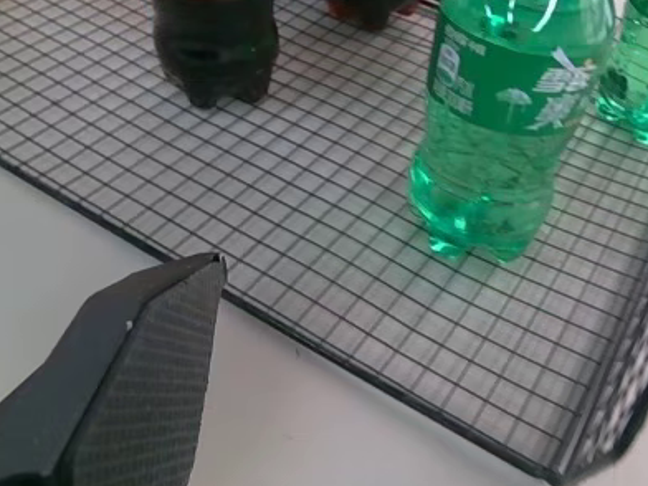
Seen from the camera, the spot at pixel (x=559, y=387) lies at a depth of ten inches.
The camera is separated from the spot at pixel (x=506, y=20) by eight inches.
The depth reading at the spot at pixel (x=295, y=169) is thirteen inches.
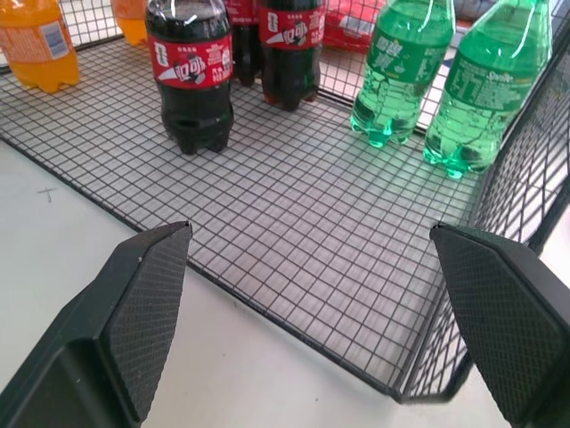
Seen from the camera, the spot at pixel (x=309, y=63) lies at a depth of fourteen inches.
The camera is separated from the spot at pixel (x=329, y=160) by thirteen inches.
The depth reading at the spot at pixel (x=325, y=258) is ten inches.
